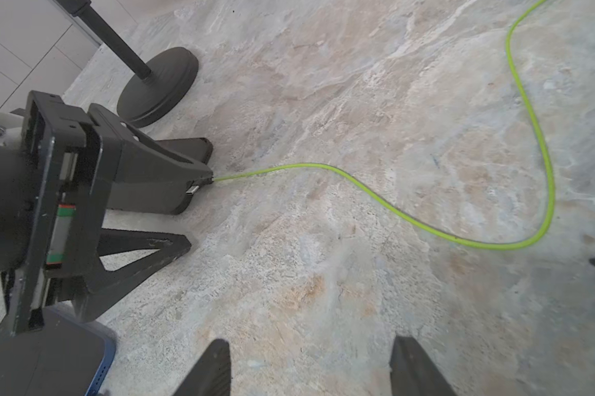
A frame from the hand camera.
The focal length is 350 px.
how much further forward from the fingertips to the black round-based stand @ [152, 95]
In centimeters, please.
32.4 cm

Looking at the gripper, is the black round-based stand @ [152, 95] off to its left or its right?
left

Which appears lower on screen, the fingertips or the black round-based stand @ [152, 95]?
the fingertips

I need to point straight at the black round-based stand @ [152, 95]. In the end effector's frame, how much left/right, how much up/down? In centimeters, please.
18.6 cm left, 3.2 cm down

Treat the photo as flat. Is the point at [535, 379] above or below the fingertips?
below

